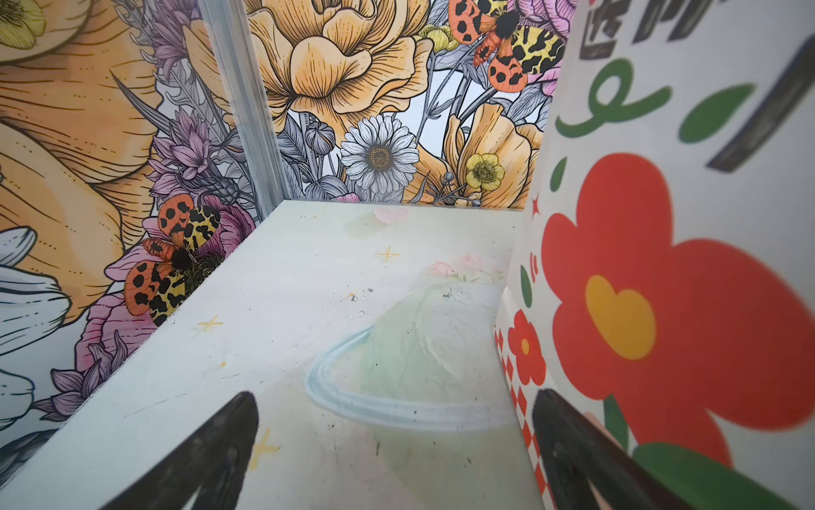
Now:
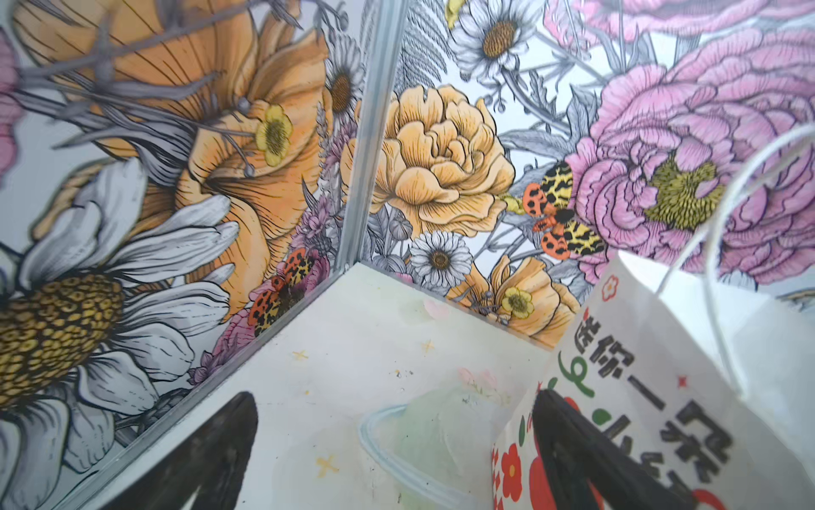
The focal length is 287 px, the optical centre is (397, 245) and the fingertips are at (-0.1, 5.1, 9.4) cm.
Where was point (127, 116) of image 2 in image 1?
out of view
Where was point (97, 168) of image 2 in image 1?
out of view
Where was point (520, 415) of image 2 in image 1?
[517, 266]
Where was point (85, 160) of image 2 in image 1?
out of view
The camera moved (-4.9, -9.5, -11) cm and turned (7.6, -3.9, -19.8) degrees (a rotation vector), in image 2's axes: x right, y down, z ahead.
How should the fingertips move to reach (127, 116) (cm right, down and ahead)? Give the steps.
Same point in image 1: out of view, so can't triangulate
Depth ≈ 20.7 cm
Right of the camera ≈ -19.6 cm
Down from the camera ≈ -8.7 cm
Offset = (right, down, depth) − fingertips = (-19.6, -8.7, 20.7) − (-0.1, 5.1, 9.4) = (-19.5, -13.8, 11.3) cm
Between the fingers? no
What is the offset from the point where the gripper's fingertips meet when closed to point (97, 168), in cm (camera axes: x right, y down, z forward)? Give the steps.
Same point in image 1: out of view, so can't triangulate
Depth ≈ 20.2 cm
Right of the camera ≈ -21.2 cm
Down from the camera ≈ -5.0 cm
Offset = (right, down, depth) − fingertips = (-21.2, -5.0, 20.2) − (-0.1, 5.1, 9.4) = (-21.1, -10.1, 10.8) cm
Between the fingers? no
